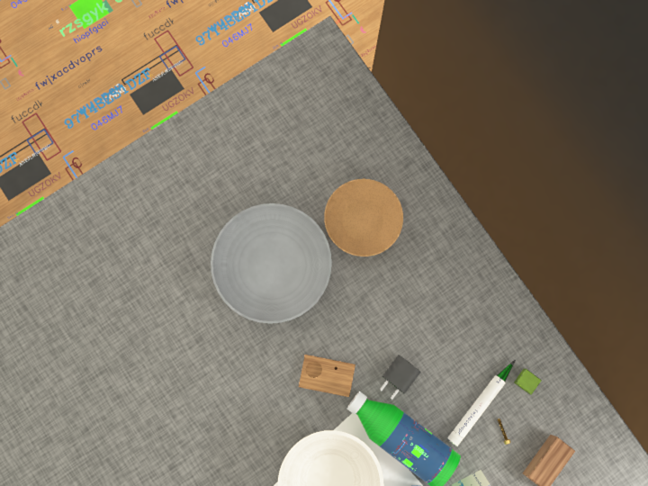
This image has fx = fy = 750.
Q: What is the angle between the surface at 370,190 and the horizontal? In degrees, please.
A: 40
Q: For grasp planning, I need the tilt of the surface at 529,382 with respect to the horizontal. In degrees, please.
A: 0
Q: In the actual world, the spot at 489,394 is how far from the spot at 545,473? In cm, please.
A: 12.8
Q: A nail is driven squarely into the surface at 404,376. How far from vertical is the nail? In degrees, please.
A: 2
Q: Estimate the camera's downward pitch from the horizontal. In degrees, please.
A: 81
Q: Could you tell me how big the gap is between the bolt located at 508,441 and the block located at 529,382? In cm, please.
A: 5.3
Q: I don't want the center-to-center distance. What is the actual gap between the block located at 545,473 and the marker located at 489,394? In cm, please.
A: 9.4
